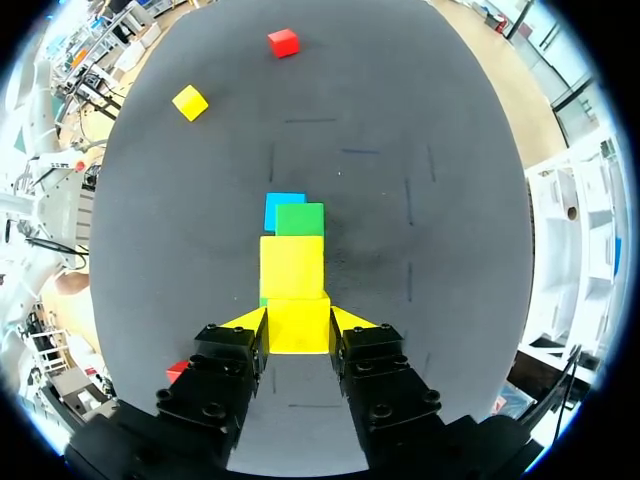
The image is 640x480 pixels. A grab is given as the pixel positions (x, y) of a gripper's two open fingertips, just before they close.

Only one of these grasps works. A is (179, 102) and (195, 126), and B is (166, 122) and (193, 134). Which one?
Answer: A

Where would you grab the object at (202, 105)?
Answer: [[178, 121], [209, 92]]

